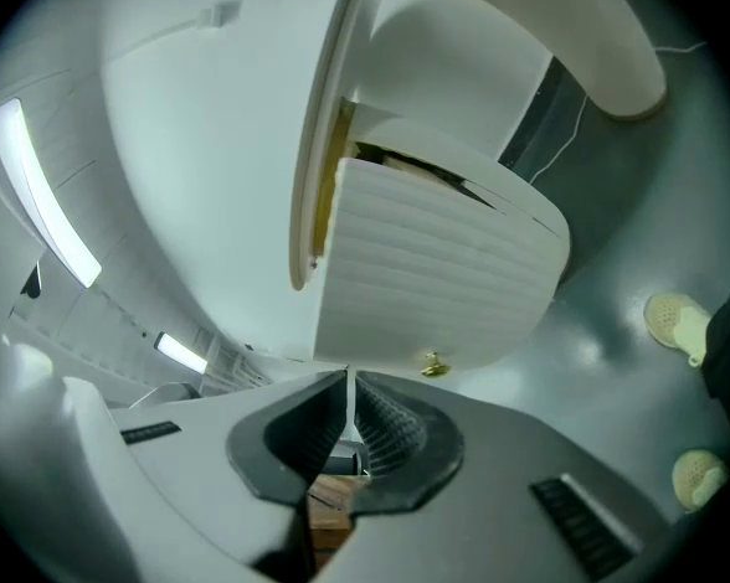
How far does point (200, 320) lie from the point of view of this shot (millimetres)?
roughly 2326 mm

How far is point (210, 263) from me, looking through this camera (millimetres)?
roughly 1250 mm

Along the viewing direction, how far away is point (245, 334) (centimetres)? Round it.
roughly 251 cm

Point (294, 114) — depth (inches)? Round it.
roughly 20 in

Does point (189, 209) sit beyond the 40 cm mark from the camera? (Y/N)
Y

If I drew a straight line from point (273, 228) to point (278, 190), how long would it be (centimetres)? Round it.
roughly 26 cm

